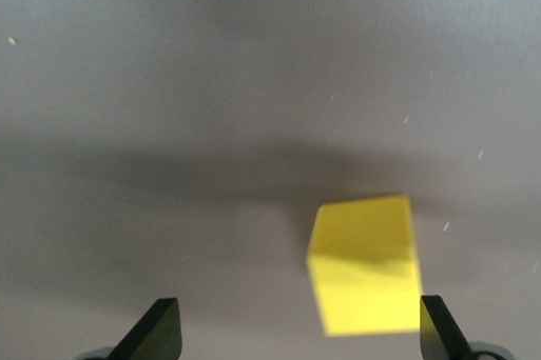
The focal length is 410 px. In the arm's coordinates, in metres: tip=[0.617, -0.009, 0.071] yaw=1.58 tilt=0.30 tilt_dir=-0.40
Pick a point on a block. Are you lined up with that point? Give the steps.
Block: at (363, 262)
Where the gripper would land: (313, 249)
Error right in the image ≈ 0.025 m
Error up in the image ≈ -0.002 m
Image right, in the arm's axes = (cos(yaw), sin(yaw)) = (cos(1.58), sin(1.58)) = (-0.009, 1.000)
Image up, in the arm's axes = (-sin(yaw), cos(yaw)) = (-1.000, -0.009)
Move = error right × image right + error up × image up = 0.025 × (-0.009, 1.000) + (-0.002) × (-1.000, -0.009) = (0.002, 0.025) m
Goal = tip + move = (0.617, -0.009) + (0.002, 0.025) = (0.619, 0.016) m
Length of the move = √(0.002² + 0.025²) = 0.025 m
Lined up (within 0.02 m)? 0.025 ≥ 0.02, so no
